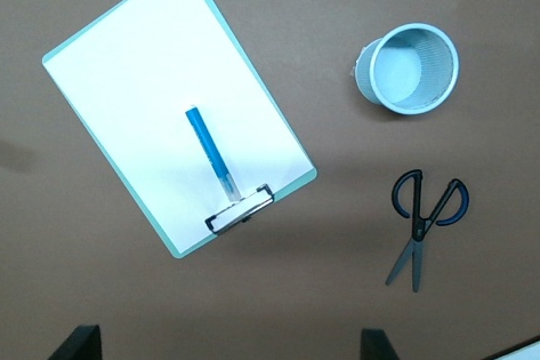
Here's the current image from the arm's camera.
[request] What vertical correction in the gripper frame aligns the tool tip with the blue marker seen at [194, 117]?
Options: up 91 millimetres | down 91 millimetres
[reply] up 91 millimetres
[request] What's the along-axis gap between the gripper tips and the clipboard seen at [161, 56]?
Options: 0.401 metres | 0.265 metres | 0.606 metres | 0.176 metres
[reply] 0.401 metres
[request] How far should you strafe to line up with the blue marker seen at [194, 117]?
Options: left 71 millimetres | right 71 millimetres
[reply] left 71 millimetres
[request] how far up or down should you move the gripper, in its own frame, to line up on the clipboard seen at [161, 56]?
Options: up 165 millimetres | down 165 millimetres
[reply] up 165 millimetres
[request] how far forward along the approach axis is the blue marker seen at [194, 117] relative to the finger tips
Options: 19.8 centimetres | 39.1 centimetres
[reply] 39.1 centimetres
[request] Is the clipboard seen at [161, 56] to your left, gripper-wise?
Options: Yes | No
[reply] Yes
